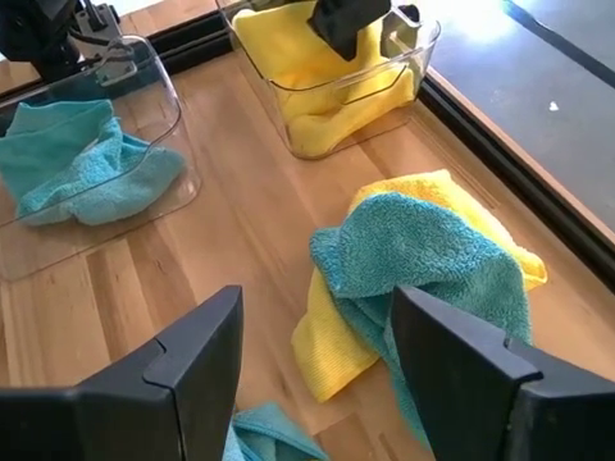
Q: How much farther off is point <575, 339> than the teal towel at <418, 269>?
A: 49 mm.
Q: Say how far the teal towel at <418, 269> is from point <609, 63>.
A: 1955 mm.
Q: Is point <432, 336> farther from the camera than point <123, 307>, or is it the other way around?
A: Point <123, 307>.
